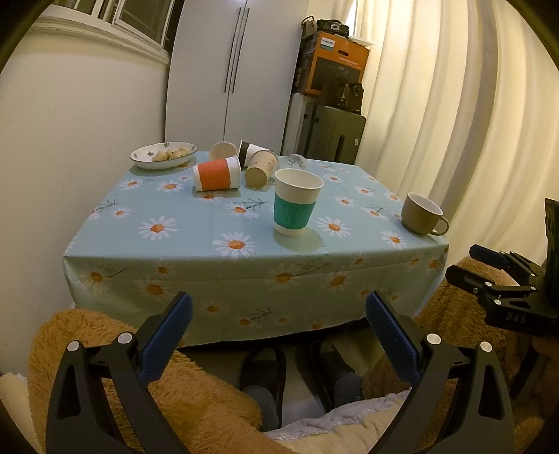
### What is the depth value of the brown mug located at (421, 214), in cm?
I'd estimate 39.7cm.

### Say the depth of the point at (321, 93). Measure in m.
It's 1.238m away.

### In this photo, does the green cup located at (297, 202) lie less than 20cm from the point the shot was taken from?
nope

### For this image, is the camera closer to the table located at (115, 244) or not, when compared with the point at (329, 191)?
yep

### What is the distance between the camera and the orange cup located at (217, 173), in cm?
It's 39.2cm away.

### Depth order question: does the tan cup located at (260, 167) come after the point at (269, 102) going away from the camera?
nope

